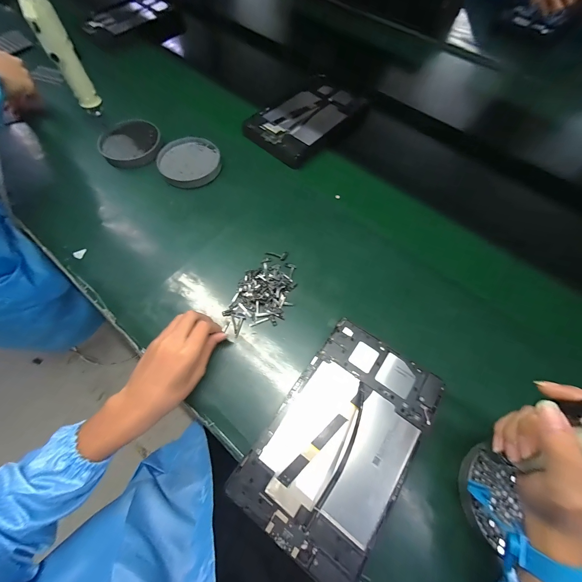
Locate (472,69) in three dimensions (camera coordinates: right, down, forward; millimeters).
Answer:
(686, -838, 1038)

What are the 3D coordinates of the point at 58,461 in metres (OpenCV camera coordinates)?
(-0.241, 0.177, 0.285)

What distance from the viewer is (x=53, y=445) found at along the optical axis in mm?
293

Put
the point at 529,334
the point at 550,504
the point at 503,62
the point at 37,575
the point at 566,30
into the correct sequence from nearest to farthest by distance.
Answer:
the point at 550,504
the point at 37,575
the point at 529,334
the point at 566,30
the point at 503,62

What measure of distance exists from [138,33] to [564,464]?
1131mm

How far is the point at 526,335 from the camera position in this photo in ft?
1.310

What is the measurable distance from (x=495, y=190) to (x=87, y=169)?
3.255 feet

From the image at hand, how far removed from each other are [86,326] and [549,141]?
1700 millimetres

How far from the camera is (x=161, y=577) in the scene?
10.72 inches

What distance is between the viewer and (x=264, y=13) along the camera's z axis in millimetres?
1325

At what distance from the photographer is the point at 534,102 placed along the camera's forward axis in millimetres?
968

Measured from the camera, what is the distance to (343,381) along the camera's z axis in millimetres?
338

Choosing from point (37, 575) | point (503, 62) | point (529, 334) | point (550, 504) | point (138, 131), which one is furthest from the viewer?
point (503, 62)

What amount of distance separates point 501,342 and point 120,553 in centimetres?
53.2

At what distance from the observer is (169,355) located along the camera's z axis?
0.998ft

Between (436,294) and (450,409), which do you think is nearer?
(450,409)

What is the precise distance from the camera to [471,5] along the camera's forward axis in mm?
824

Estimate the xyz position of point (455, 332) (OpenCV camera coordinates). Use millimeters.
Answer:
(259, 66, 432)

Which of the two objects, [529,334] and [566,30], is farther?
[566,30]

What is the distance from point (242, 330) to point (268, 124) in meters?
0.428

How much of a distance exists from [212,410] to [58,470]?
15.8 centimetres

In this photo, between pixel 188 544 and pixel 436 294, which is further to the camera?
pixel 436 294

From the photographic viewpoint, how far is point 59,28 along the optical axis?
15.65 inches
